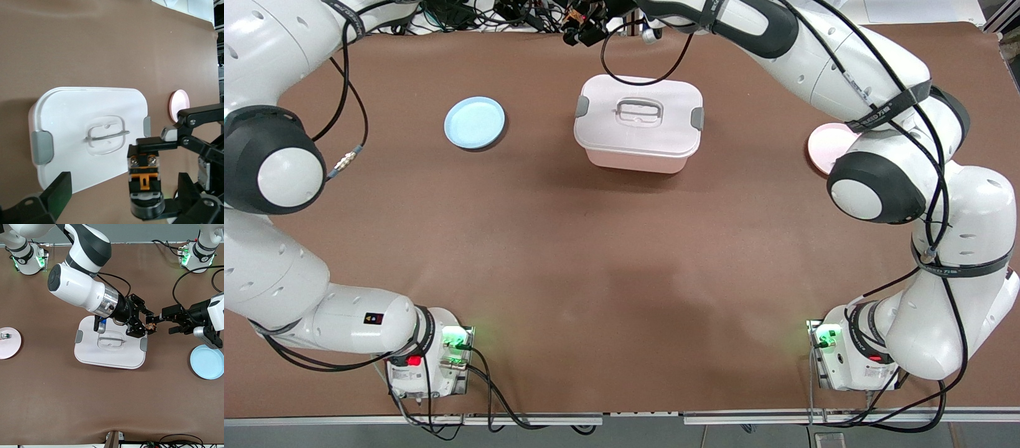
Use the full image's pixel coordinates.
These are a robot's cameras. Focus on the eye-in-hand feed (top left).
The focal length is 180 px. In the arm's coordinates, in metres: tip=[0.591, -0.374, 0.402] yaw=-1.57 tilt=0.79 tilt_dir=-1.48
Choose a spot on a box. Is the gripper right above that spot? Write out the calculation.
Box: pixel (79, 137)
Going straight down, the gripper lands at: (36, 146)
Gap right in the picture ≈ 0.089 m
Gap up in the picture ≈ 0.007 m
Picture right, in the arm's axes = (cos(yaw), sin(yaw)) = (cos(-1.57), sin(-1.57)) = (0.001, -1.000)
Picture up, in the arm's axes = (-sin(yaw), cos(yaw)) = (1.000, 0.001)
Move = gap right · picture right + gap up · picture up = 0.089 · (0.001, -1.000) + 0.007 · (1.000, 0.001) = (0.007, -0.089) m
Goal = tip + move = (0.591, -0.374) + (0.007, -0.089) = (0.598, -0.463) m
Length of the move = √(0.007² + (-0.089)²) = 0.089 m
Lined up (within 0.02 m)? 0.089 ≥ 0.02, so no
